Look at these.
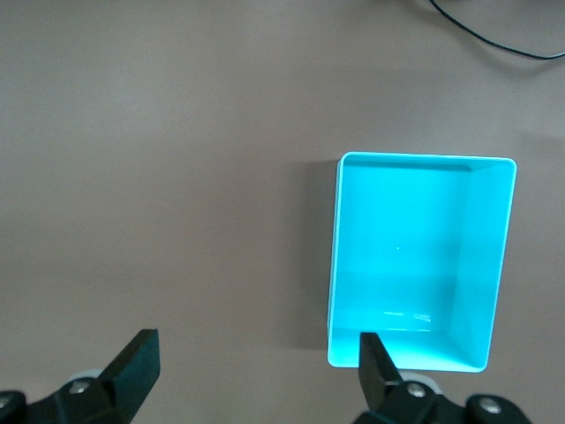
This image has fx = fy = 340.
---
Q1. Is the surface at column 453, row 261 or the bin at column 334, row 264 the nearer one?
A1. The bin at column 334, row 264.

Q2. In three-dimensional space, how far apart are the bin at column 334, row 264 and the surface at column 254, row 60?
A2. Around 0.343m.

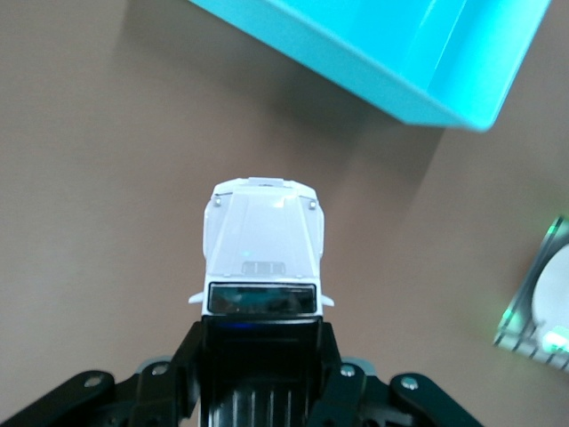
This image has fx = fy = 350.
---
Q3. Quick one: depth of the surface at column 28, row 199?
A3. Around 0.293m.

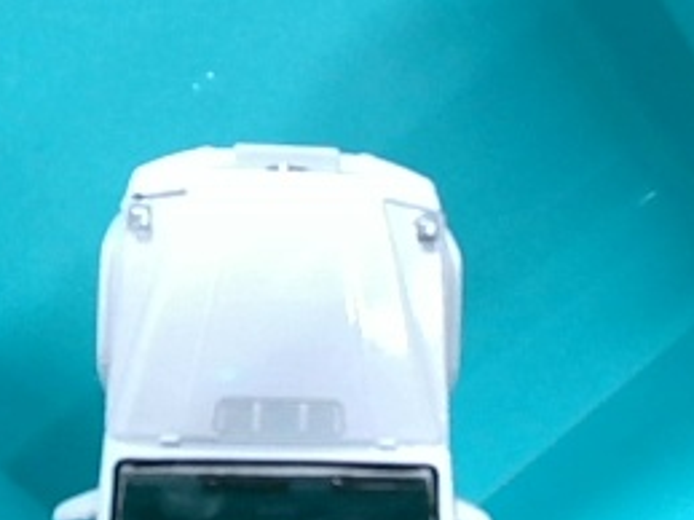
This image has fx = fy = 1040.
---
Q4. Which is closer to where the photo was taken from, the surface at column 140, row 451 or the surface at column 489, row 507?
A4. The surface at column 140, row 451.

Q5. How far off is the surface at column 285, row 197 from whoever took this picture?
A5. Around 0.140m.

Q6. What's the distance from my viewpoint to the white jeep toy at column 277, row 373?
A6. Around 0.135m.

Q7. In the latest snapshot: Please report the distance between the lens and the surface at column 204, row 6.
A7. Around 0.256m.

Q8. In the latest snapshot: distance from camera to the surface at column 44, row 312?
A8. Around 0.270m.

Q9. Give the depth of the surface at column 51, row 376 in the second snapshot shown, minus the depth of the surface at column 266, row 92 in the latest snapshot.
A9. 0.060m.

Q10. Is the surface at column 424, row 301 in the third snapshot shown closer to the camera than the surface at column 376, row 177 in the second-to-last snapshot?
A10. Yep.

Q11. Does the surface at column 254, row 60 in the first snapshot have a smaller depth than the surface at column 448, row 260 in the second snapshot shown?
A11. Nope.

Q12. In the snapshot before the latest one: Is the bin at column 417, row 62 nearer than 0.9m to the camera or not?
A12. Yep.

